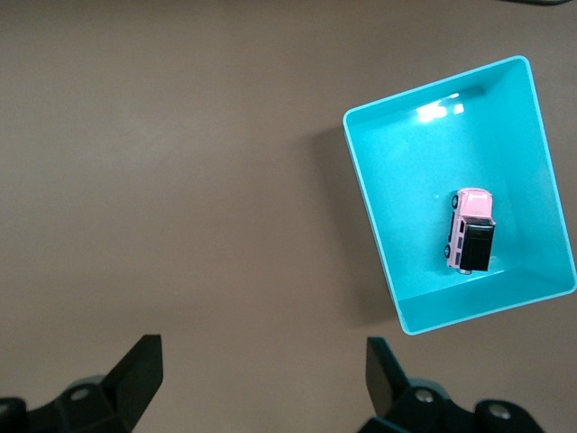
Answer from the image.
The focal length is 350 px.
<question>Check the length of the pink jeep toy. Measure in m. A rough figure will do.</question>
<answer>0.13 meters</answer>
<question>What's the length of the vector from the pink jeep toy located at (467, 252) to the turquoise bin located at (465, 130) in m? A rough figure will do.</question>
<answer>0.19 meters</answer>
<question>what is distance of the turquoise bin to the camera
Measure in m. A rough figure will do.</question>
<answer>0.54 meters</answer>
